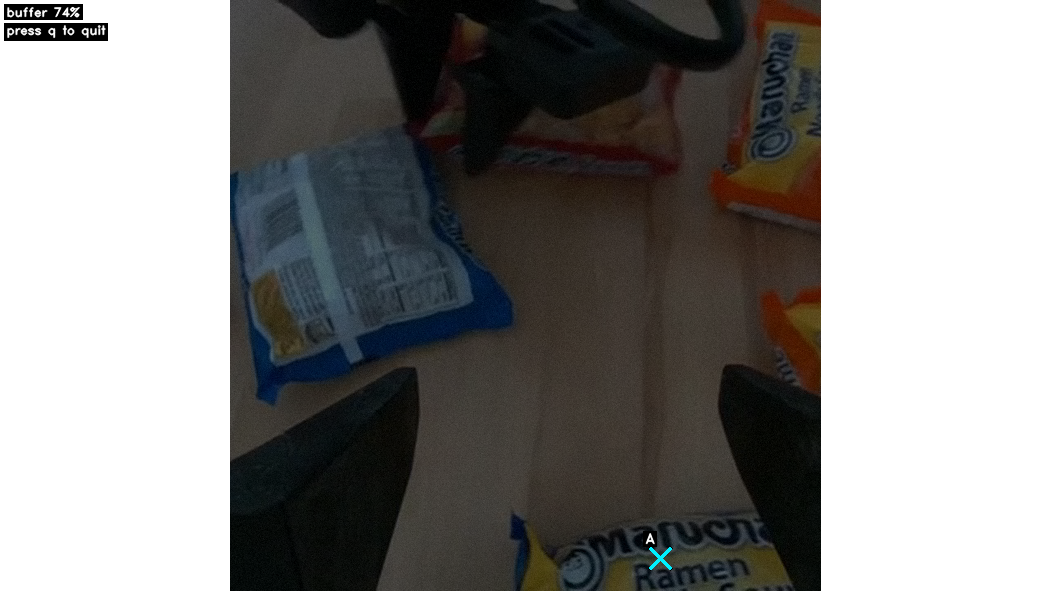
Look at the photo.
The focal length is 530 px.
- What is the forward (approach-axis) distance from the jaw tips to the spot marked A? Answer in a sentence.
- The spot marked A is 41 mm ahead.
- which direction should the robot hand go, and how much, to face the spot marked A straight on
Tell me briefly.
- Roughly 35 mm right and 87 mm down.
